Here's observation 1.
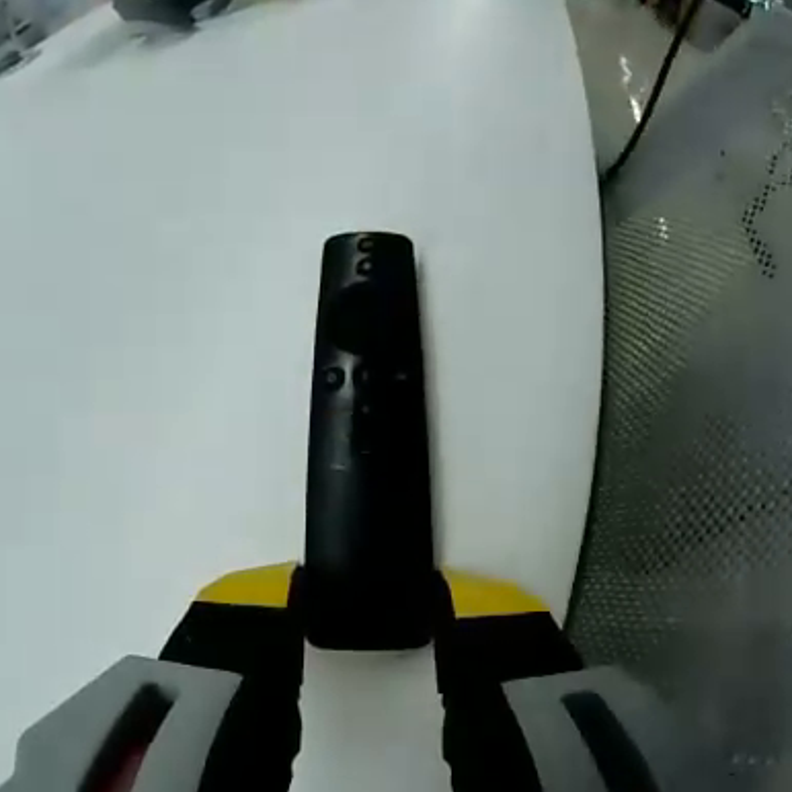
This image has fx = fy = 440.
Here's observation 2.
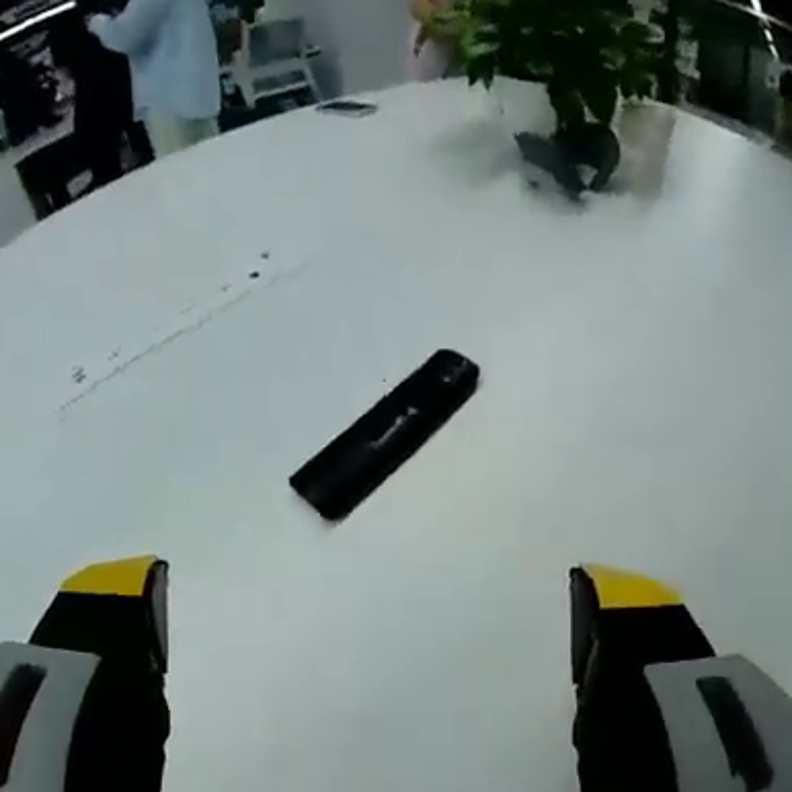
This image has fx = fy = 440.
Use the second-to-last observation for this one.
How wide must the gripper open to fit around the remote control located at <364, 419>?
Probably around 1.4 inches.
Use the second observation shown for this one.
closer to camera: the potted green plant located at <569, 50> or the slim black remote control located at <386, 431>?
The slim black remote control sits closer.
